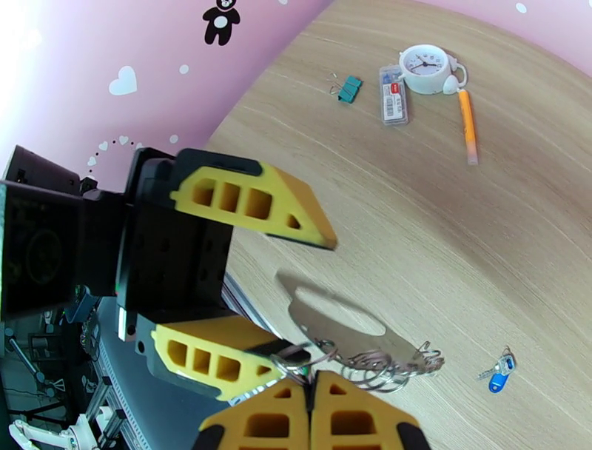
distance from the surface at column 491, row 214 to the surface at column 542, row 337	18.1 centimeters
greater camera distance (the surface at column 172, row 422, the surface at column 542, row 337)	the surface at column 172, row 422
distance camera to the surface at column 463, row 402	30.9 centimeters
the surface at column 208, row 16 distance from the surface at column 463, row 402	86.5 centimeters
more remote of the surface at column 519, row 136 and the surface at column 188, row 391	the surface at column 188, row 391
